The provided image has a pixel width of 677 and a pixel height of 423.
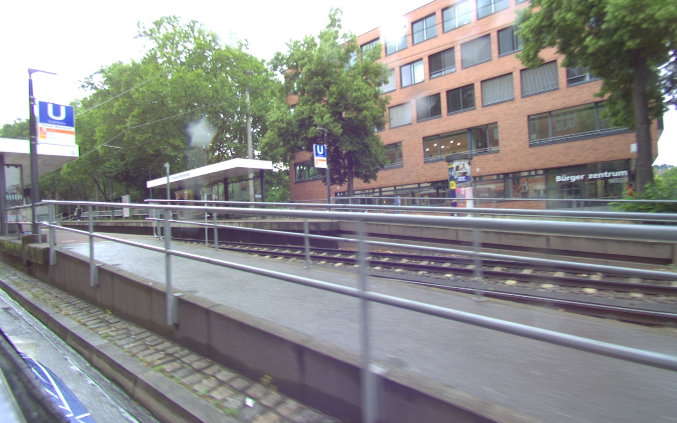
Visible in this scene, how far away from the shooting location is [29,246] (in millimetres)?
7467

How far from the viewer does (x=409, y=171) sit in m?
30.6

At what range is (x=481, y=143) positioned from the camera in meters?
29.6

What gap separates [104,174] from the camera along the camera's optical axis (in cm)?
3990

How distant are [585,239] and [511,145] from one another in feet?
61.3

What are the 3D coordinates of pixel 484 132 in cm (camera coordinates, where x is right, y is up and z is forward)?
(1292, 653, 3011)

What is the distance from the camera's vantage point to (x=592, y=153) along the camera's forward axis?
22.3 metres

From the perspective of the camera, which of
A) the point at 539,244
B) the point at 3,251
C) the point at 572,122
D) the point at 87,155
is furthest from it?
the point at 87,155

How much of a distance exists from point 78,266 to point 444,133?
2877 centimetres

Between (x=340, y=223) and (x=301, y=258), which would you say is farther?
(x=340, y=223)

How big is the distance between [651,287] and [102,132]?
33846 mm

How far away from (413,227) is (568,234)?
4.29 meters

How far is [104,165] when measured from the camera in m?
40.4

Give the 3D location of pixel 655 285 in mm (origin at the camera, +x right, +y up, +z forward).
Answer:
(5358, -1223, 5856)

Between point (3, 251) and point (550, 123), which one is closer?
point (3, 251)

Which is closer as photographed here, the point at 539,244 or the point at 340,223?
the point at 539,244

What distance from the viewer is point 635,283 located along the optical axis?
6086 millimetres

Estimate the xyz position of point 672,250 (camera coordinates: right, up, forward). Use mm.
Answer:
(7357, -842, 7623)

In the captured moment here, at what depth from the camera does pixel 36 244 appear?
7.00 meters

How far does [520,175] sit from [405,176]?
29.7 feet

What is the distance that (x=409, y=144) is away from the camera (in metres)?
30.5

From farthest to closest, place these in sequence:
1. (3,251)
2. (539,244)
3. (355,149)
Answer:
(355,149) > (3,251) > (539,244)

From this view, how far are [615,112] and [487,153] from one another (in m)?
11.0
